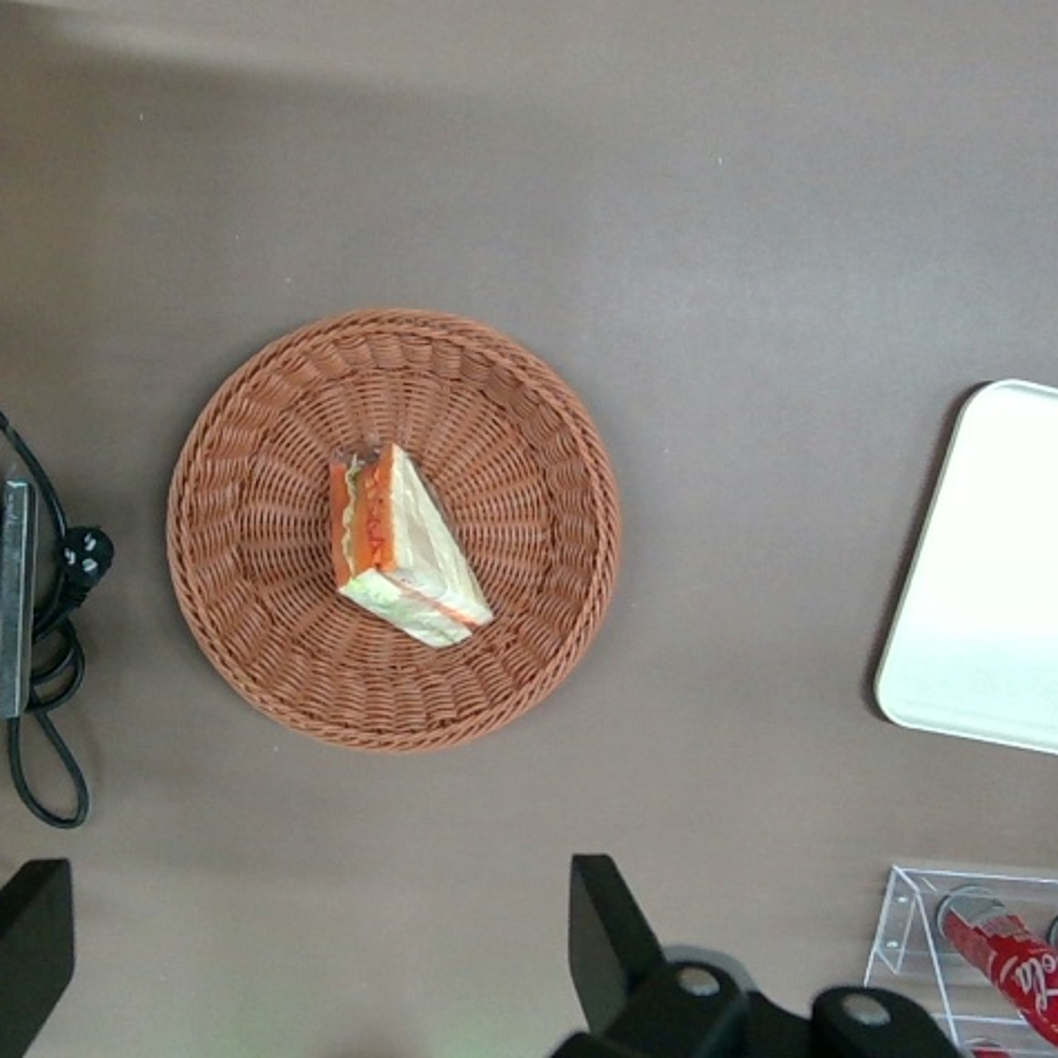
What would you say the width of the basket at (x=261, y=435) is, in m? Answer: 0.292 m
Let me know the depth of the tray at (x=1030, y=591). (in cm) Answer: 64.4 cm
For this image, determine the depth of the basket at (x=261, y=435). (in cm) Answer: 57.8 cm
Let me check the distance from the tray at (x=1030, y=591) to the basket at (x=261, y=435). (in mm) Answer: 576 mm
